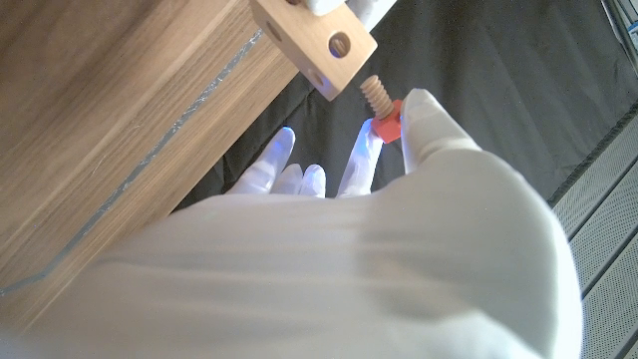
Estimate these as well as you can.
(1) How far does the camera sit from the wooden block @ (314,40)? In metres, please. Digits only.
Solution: 0.110
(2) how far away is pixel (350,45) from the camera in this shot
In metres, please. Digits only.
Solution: 0.112
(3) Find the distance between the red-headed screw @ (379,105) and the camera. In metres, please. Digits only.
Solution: 0.124
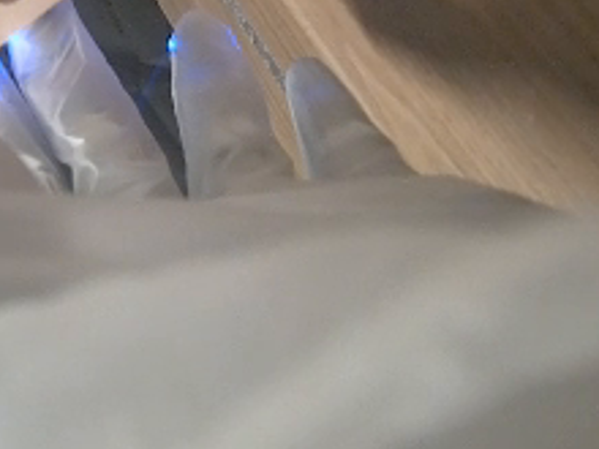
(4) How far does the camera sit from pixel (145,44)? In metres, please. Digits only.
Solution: 0.616
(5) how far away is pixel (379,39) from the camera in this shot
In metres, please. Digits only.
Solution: 0.200
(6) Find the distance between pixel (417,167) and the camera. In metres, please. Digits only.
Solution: 0.230
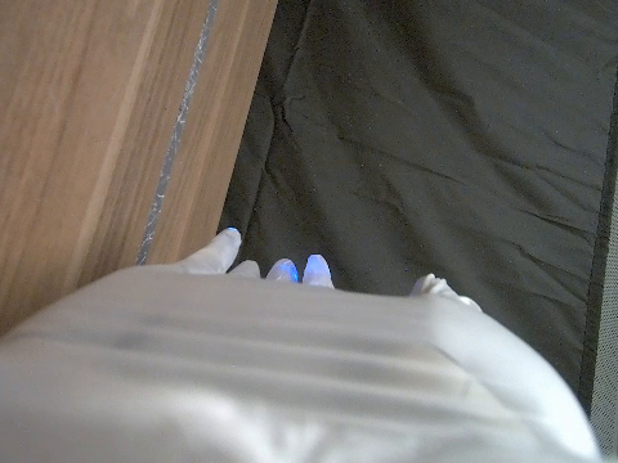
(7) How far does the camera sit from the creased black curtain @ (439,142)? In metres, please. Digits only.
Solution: 0.594
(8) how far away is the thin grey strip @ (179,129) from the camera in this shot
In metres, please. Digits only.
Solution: 0.258
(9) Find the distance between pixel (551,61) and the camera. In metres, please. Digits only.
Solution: 0.672
